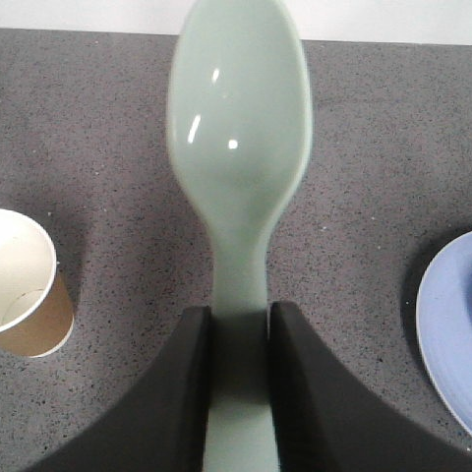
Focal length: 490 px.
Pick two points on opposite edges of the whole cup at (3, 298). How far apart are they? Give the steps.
Actual size: about 9.5 cm
Opposite edges: (3, 209), (3, 348)
Apparent size = 348 - 209 = 139 px
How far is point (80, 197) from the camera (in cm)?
49.6
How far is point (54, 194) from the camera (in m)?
0.496
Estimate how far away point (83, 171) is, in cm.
51.1
